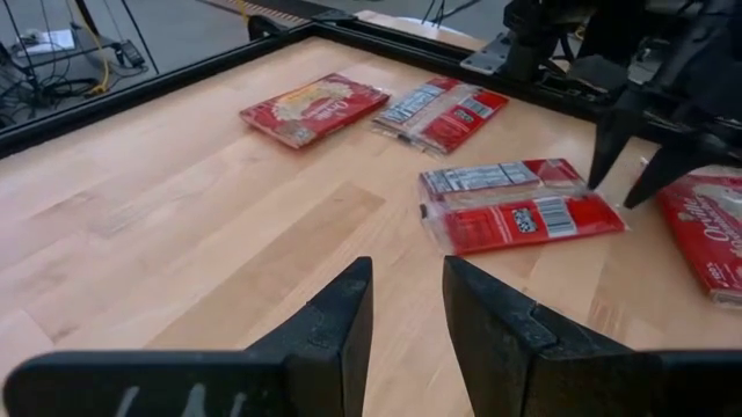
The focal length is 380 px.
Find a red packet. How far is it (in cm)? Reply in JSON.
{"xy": [303, 115], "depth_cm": 43.2}
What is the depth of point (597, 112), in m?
0.463
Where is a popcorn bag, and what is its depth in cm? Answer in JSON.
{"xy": [499, 206], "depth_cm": 33.4}
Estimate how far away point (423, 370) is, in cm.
24.0
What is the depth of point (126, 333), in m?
0.251
